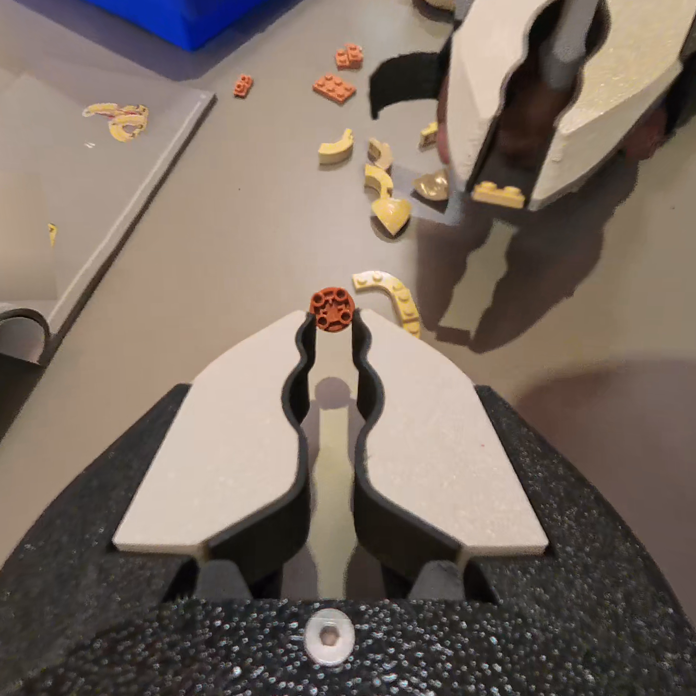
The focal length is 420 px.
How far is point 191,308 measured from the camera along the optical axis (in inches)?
7.96

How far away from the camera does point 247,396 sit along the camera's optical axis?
0.295 ft

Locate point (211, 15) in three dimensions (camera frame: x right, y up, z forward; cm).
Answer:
(-9.1, 21.9, 27.6)

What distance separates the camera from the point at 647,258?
0.225 metres

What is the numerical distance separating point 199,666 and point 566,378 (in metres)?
0.189

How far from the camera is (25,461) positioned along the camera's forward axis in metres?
0.167

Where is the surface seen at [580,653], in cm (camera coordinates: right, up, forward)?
(2.7, -3.5, 4.9)

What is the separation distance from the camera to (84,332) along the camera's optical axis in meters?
0.194

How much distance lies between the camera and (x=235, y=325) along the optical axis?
199 mm

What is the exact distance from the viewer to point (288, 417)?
8.5 centimetres

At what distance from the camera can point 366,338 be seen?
0.112m

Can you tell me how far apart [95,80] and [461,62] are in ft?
0.815

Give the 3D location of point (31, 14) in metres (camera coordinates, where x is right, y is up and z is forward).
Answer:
(-0.232, 0.242, 0.301)

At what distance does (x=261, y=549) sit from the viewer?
0.068 m

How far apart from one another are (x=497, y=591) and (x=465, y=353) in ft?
0.482
